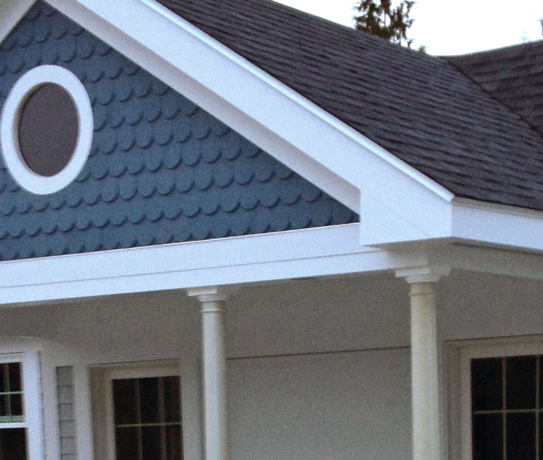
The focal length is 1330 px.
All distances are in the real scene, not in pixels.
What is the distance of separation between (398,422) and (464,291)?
3.51ft

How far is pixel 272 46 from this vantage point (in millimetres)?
7577

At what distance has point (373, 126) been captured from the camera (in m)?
6.62

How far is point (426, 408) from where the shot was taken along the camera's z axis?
6.34 m

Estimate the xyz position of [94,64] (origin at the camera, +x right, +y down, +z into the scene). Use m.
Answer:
(-1.00, -0.94, 7.65)

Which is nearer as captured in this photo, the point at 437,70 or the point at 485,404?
the point at 485,404

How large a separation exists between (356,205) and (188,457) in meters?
3.75

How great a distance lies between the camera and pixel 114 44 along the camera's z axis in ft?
24.7

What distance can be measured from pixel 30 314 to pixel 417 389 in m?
4.34

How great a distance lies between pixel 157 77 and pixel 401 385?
2.82 metres

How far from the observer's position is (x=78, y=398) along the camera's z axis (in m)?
10.2

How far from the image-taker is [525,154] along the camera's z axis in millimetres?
7918

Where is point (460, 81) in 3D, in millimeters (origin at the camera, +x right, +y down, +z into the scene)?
(1423, -1119, 10059)

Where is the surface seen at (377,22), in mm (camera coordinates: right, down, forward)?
(1900, -3709, 24012)

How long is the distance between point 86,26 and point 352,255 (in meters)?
2.24

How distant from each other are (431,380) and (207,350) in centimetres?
129

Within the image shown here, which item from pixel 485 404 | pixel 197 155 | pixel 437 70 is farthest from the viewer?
pixel 437 70

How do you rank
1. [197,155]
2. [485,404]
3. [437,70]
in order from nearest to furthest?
[197,155] → [485,404] → [437,70]

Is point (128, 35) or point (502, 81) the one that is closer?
point (128, 35)

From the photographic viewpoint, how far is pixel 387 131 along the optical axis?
668cm

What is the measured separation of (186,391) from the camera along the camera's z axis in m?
9.64

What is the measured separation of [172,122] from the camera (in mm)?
7301
